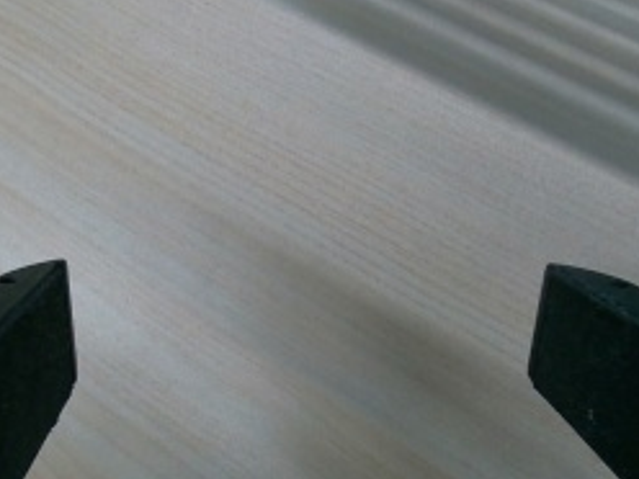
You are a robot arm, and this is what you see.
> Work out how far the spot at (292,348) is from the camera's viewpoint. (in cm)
approx. 14.2 centimetres
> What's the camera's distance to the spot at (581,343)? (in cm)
approx. 8.7 centimetres
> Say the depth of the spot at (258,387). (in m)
approx. 0.142 metres
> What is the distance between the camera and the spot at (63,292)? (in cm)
approx. 8.6 centimetres
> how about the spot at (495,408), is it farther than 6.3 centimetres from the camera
yes
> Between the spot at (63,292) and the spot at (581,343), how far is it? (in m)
approx. 0.080 metres
